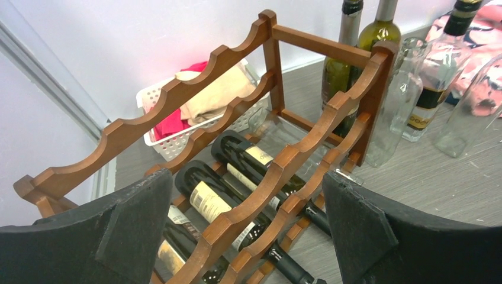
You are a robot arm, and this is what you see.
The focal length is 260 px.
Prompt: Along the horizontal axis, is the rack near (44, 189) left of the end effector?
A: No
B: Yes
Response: B

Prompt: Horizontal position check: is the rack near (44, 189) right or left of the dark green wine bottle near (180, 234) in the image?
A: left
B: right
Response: A

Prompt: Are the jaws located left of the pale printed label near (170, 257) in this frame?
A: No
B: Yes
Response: A

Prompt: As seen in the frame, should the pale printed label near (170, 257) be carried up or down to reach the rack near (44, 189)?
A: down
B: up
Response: B

